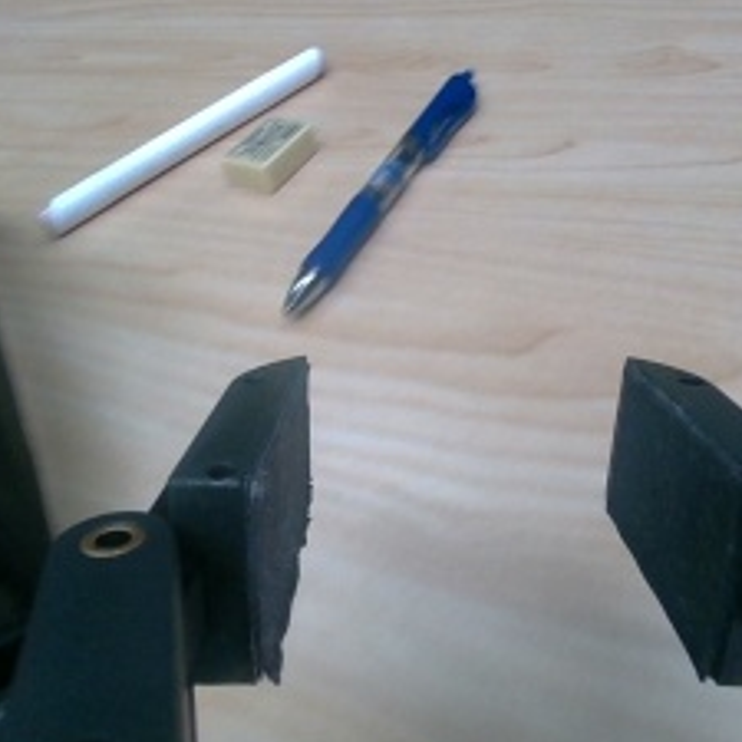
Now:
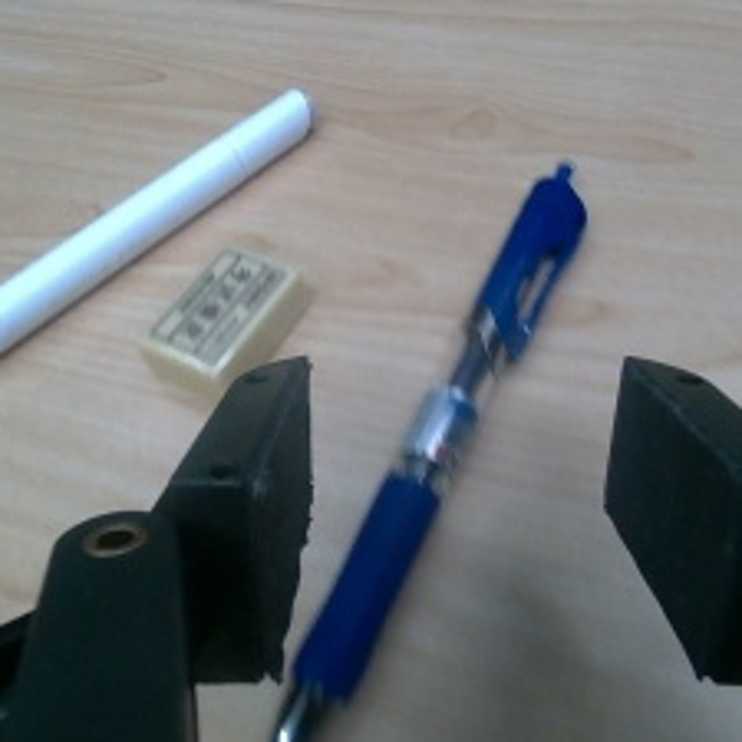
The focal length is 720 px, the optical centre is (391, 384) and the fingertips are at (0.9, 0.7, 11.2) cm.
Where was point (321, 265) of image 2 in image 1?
[325, 133]
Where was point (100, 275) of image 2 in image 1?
[200, 143]
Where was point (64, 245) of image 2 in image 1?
[180, 124]
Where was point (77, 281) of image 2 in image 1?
[188, 145]
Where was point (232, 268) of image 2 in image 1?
[273, 125]
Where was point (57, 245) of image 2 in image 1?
[176, 124]
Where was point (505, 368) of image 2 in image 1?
[423, 162]
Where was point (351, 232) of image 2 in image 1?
[344, 117]
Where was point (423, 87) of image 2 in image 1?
[393, 48]
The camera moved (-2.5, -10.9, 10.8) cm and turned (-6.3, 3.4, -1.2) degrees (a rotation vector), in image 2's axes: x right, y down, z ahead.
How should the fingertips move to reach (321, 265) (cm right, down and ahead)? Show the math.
In image 1: (325, 133)
Lens distortion: small
Without the rotation = (325, 133) rotated by (6.3, -3.4, 1.2) degrees = (284, 36)
Parallax in y = 36 − 265 = -229 px
Pixels from centre = 36 − 384 = -348 px
Depth = (focal length × move down − pixels from centre × move ahead) / parallax = (720 × (-10.9) − (-348) × 10.8) / (-229) = (-7848 − (-3758.4)) / (-229) = -4089.6 / (-229) = 17.9 cm
Right of the camera = (x − centre x) × depth / focal length = (321 − 391) × 17.9 / 720 = -1.7 cm
Down from the camera = (y − centre y) × depth / focal length = (265 − 384) × 17.9 / 720 = -3.0 cm
From the fingertips = (right, down, depth) − fingertips = (-1.7, -3.0, 17.9) − (0.9, 0.7, 11.2) = (-2.6, -3.7, 6.7) cm
Is that point where the fingertips would close? no
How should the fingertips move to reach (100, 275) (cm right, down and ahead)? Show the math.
In image 1: (200, 143)
Lens distortion: small
Without the rotation = (200, 143) rotated by (6.3, -3.4, 1.2) degrees = (150, 41)
Parallax in y = 41 − 275 = -234 px
Pixels from centre = 41 − 384 = -343 px
Depth = (focal length × move down − pixels from centre × move ahead) / parallax = (720 × (-10.9) − (-343) × 10.8) / (-234) = (-7848 − (-3704.4)) / (-234) = -4143.6 / (-234) = 17.7 cm
Right of the camera = (x − centre x) × depth / focal length = (100 − 391) × 17.7 / 720 = -7.2 cm
Down from the camera = (y − centre y) × depth / focal length = (275 − 384) × 17.7 / 720 = -2.7 cm
From the fingertips = (right, down, depth) − fingertips = (-7.2, -2.7, 17.7) − (0.9, 0.7, 11.2) = (-8.1, -3.4, 6.5) cm
Is that point where the fingertips would close? no
